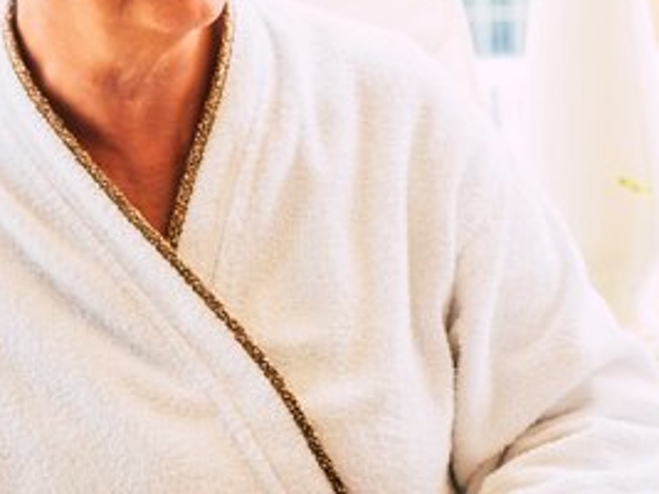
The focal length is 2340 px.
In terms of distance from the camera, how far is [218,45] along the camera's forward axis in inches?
70.5

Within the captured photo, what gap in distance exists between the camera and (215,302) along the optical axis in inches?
68.4

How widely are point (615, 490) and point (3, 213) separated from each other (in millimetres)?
501

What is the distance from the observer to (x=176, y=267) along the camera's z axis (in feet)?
5.68

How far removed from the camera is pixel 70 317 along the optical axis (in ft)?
5.68

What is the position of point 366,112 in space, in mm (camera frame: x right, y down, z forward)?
(29, -104, 1819)

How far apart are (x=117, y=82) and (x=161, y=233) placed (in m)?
0.12

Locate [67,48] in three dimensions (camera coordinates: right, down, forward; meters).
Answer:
(-0.19, -0.15, 1.74)

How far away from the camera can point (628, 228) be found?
227 cm

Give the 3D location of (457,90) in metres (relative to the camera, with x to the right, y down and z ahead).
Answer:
(0.10, -0.13, 1.88)

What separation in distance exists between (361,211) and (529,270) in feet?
0.45

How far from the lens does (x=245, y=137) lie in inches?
70.0

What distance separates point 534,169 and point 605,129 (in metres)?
0.09

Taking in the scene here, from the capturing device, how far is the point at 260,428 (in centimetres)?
173

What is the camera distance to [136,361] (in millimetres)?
1731

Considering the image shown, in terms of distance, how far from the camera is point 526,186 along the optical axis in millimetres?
1853

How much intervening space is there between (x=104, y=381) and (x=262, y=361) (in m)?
0.12

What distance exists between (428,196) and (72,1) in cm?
31
